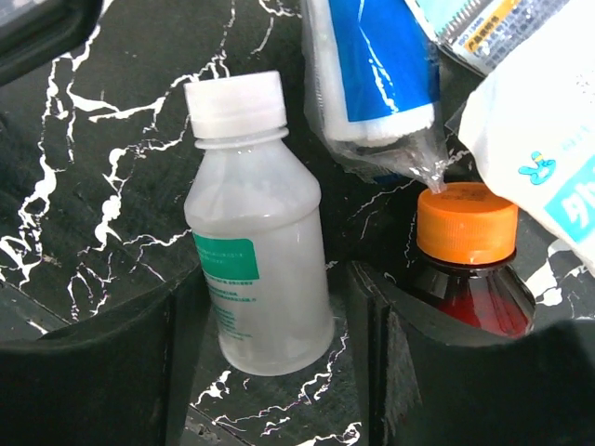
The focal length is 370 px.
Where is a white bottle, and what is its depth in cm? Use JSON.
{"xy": [251, 232], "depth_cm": 10.7}
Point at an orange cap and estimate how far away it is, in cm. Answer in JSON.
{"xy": [468, 223], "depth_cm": 10.2}
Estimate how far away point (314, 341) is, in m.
0.13
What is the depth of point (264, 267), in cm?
11.1
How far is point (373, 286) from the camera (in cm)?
11.1
